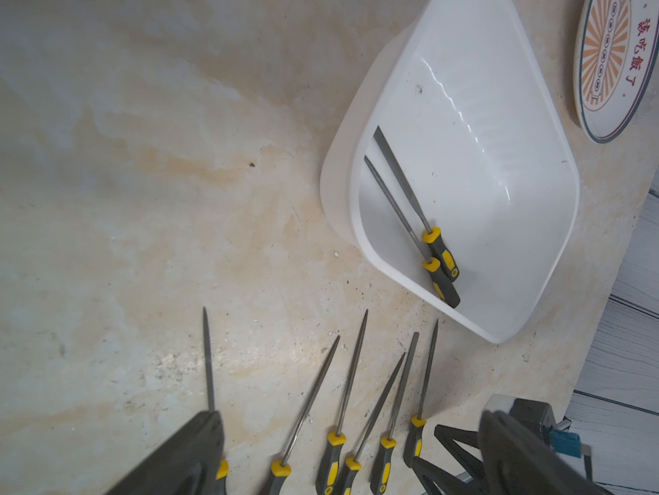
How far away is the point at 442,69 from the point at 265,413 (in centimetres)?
28.1

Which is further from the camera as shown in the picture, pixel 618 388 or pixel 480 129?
pixel 618 388

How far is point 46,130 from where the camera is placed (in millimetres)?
130

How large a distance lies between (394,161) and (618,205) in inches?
20.11

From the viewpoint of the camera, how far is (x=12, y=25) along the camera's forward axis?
0.395ft

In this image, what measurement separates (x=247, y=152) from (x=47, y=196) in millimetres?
95

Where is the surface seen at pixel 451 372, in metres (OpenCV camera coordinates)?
(0.149, 0.143, 0.327)

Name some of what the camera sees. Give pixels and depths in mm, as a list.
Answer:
- white storage box [473,172]: 258 mm

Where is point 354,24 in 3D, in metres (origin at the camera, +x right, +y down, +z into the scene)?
(0.017, -0.134, 0.183)

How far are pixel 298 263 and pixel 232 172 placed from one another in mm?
72

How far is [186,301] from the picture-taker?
17.3 centimetres

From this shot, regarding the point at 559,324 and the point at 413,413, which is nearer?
the point at 413,413

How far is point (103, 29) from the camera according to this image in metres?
0.132

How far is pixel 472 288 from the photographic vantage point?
11.24 inches

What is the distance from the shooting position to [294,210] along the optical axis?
0.629ft

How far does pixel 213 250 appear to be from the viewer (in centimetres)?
17.3

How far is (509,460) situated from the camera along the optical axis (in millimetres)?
68

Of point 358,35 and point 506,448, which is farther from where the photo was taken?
point 358,35
